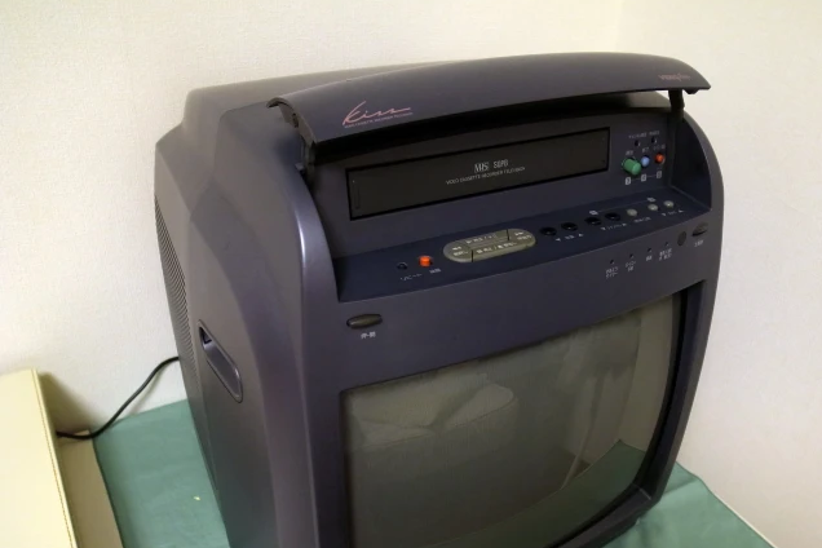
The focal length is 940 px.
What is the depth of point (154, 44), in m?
0.822
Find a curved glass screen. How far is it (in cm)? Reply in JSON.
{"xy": [498, 454], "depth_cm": 71.7}
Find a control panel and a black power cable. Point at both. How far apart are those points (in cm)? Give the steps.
Control panel: at (534, 243), depth ≈ 66.7 cm
Black power cable: at (120, 409), depth ≈ 97.0 cm
Gap across the image ≈ 43.2 cm
Depth gap = 97.0 - 66.7 = 30.3 cm
Straight-line distance = √(gap across the image² + depth gap²) = √(43.2² + 30.3²) = 52.8 cm
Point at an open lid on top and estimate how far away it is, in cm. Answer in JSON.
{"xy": [474, 88], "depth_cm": 62.4}
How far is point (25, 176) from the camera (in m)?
0.818
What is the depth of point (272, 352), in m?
0.596
